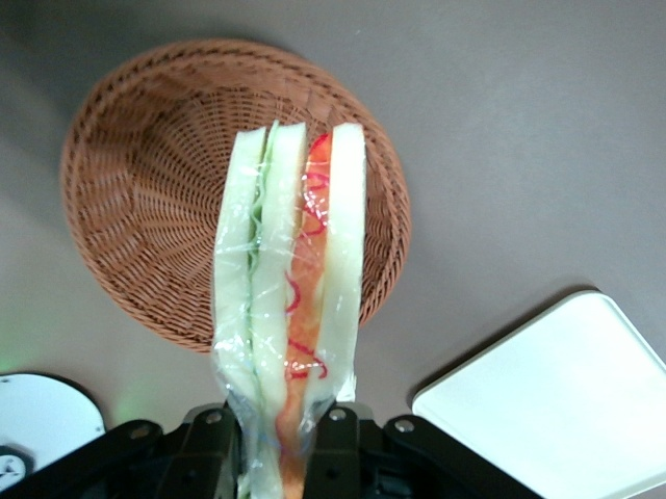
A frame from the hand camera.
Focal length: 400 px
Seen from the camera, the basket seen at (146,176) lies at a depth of 364mm.
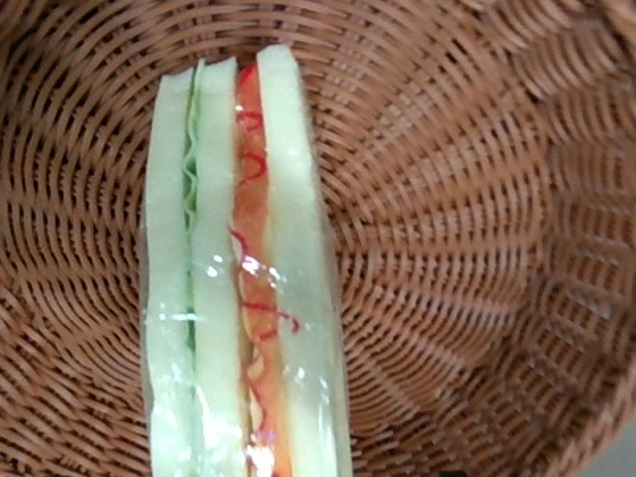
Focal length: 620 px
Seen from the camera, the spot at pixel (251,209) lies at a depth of 175mm.
